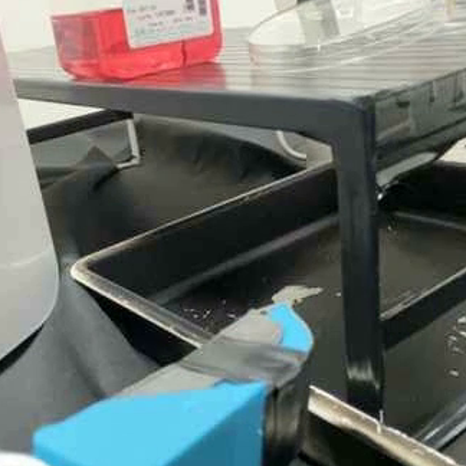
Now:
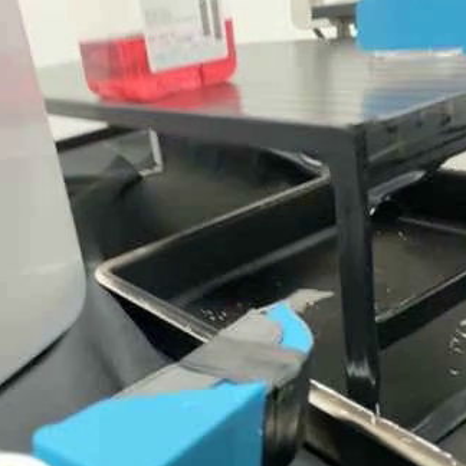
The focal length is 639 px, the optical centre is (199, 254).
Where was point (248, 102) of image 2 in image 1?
[235, 80]
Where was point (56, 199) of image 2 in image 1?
[28, 187]
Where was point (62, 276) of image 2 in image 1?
[34, 272]
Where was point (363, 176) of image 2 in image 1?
[370, 156]
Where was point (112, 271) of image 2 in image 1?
[89, 266]
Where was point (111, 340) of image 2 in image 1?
[87, 340]
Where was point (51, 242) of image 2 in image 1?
[21, 234]
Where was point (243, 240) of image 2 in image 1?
[227, 234]
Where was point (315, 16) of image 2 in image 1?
out of view
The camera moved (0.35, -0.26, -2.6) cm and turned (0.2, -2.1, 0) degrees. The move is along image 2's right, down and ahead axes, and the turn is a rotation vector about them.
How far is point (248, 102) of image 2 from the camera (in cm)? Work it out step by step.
Match in image 1: (235, 80)
Lens distortion: small
Without the rotation = (235, 80) rotated by (-0.2, 2.1, 0) degrees = (259, 82)
Shift in y = 82 - 102 = -20 px
Pixels from centre = 82 - 254 = -172 px
Depth = (focal length * move down - pixels from centre * move ahead) / shift = (639 * (-0.26) - (-172) * (-2.6)) / (-20) = (-166.14 - 447.2) / (-20) = -613.34 / (-20) = 30.7 cm
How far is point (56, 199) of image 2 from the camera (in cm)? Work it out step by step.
Match in image 1: (28, 187)
Lens distortion: small
Without the rotation = (28, 187) rotated by (-0.2, 2.1, 0) degrees = (53, 190)
Shift in y = 190 - 199 = -9 px, too small to triangulate
Estimated depth ≈ 40.1 cm
